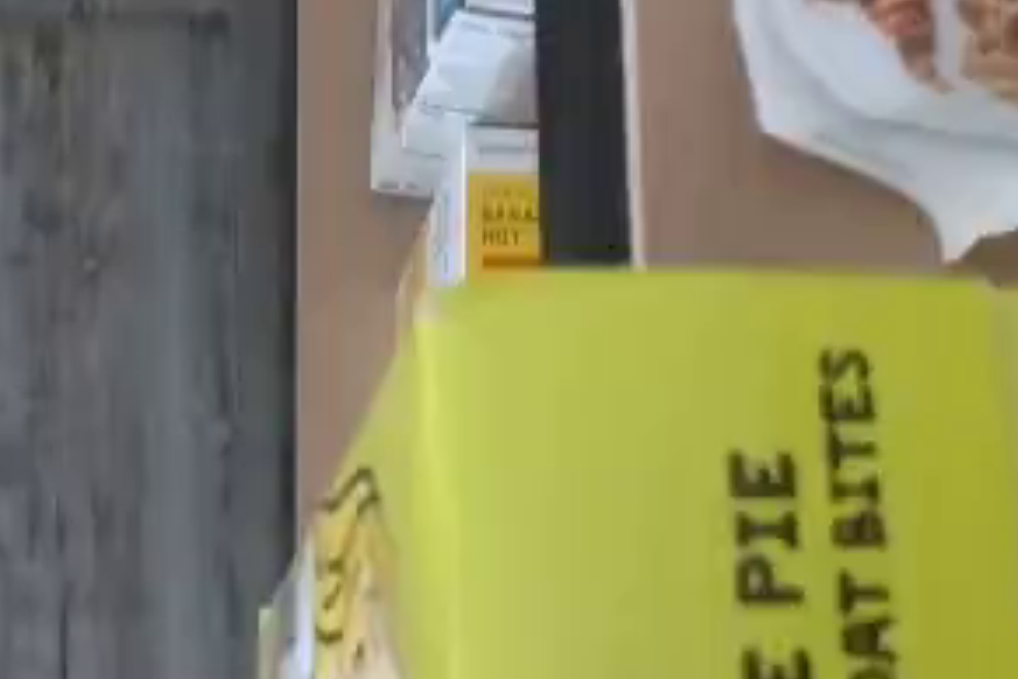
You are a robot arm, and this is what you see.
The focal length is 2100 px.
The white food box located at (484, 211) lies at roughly 31.4 inches from the camera.
